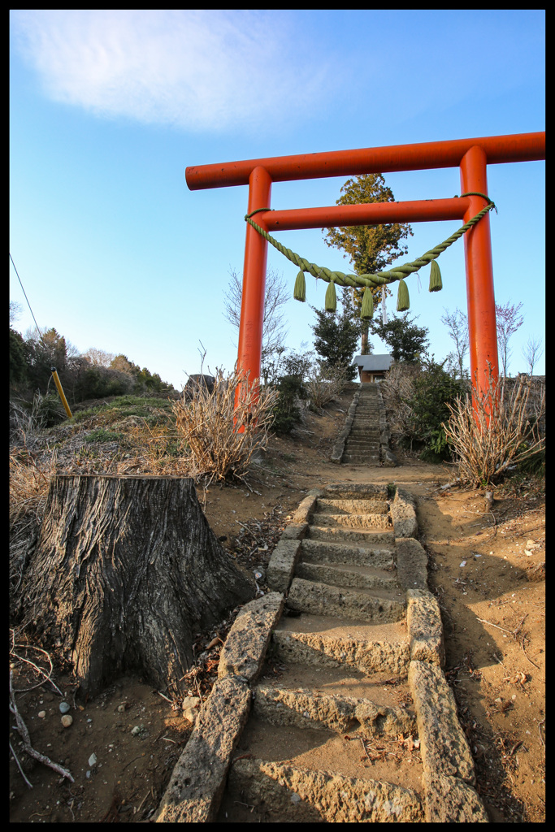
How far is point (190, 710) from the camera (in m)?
2.309
